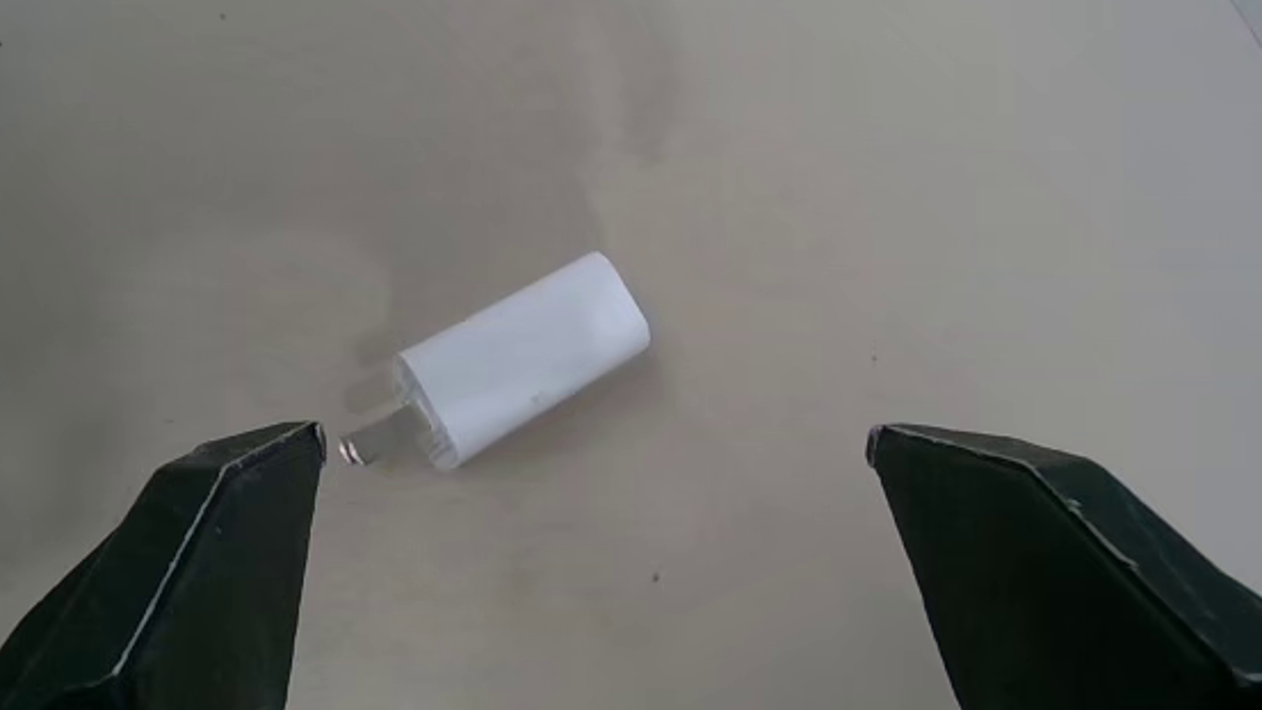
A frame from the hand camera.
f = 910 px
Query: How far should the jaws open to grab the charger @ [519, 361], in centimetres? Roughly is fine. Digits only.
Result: 2
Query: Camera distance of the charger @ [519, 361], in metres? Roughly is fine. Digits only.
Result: 0.17
